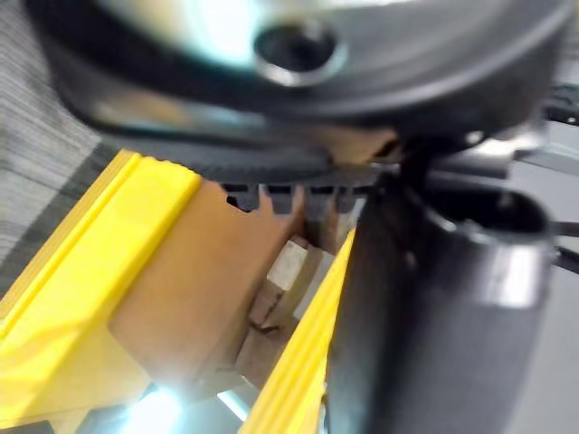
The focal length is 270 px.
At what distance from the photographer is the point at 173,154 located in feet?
0.200

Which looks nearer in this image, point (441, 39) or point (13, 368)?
point (441, 39)

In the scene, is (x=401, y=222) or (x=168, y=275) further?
(x=168, y=275)

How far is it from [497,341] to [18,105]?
820mm

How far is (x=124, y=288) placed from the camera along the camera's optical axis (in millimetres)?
645

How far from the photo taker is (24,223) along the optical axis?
2.034ft

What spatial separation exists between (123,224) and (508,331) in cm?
68.4

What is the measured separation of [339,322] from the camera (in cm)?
8.4

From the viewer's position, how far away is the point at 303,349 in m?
0.287

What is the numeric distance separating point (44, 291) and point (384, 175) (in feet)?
2.277

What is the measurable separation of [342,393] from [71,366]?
82.6 cm

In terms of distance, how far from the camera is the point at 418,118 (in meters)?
0.043

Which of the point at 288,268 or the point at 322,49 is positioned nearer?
the point at 322,49

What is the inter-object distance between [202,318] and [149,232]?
24.9 cm

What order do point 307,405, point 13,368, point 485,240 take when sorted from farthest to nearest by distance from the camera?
1. point 13,368
2. point 307,405
3. point 485,240

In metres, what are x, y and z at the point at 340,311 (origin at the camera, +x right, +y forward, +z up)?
(0.012, 0.086, -0.025)

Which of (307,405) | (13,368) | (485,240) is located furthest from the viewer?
(13,368)

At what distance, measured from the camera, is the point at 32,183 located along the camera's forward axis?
0.600m

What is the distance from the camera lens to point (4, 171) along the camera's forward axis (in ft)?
1.809

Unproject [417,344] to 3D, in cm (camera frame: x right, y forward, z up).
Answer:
(1.9, 4.5, -1.9)

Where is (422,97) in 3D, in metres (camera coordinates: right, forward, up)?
(0.018, 0.041, 0.021)

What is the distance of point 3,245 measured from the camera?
602 mm

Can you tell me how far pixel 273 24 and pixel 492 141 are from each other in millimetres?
41
